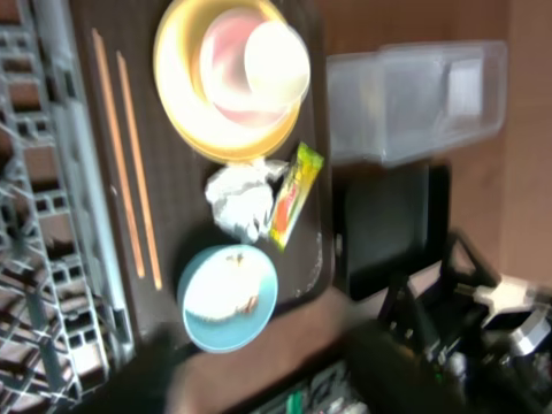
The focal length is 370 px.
Question: distance from camera to the point at (182, 397)? Give it in mm. No need to be exact. Don't use digits.
Answer: Four hundred forty-five millimetres.

Question: Distance between the point at (322, 313) and the point at (182, 397) please
Give it in mm. No need to be exact. Don't use digits.
Answer: Two hundred thirty-two millimetres.

Question: What depth does the camera see the point at (206, 329) at? Give it in mm. No need to be exact. Don't use digits.
Answer: Four hundred thirty-four millimetres.

Question: I'd like the distance from the camera to the point at (58, 342). Give it in mm. No need to be exact. Don't use digits.
Answer: Three hundred forty-six millimetres.

Question: Compute the depth of the point at (328, 338) in camera coordinates. Give it in mm. No need to be exact. Don't use digits.
Answer: Five hundred eighty-seven millimetres.

Question: Depth to the point at (309, 194), please. Give it in mm. No need to be exact. Don't use digits.
Answer: Five hundred seventeen millimetres.

Question: Camera distance of the point at (322, 313)? Give it in mm. No need to be exact. Don't use digits.
Answer: Five hundred seventy millimetres.

